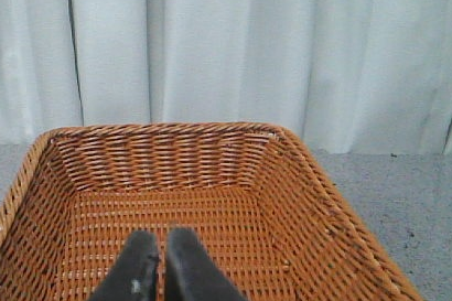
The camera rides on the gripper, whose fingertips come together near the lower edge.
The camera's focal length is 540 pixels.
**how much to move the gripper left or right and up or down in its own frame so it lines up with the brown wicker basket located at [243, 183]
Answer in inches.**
3.4 to the right; 5.9 down

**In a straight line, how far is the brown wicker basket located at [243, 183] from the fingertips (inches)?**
16.3

